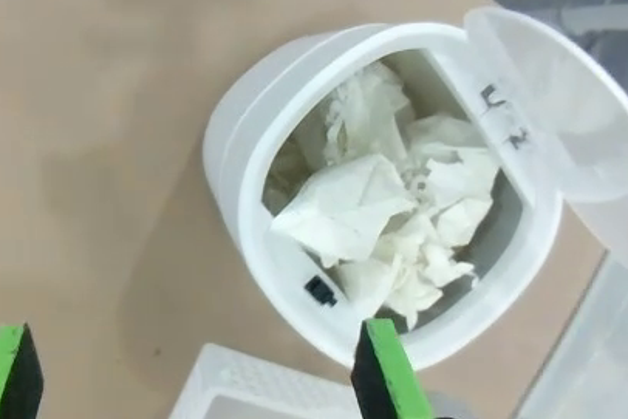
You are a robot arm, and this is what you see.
Question: teleop here, will the paper fit between the pads at 22 millimetres open? (yes/no)
Answer: No

Question: In this picture, how far from the camera is the small round bin? Write numbers in words.
Answer: Two hundred two millimetres

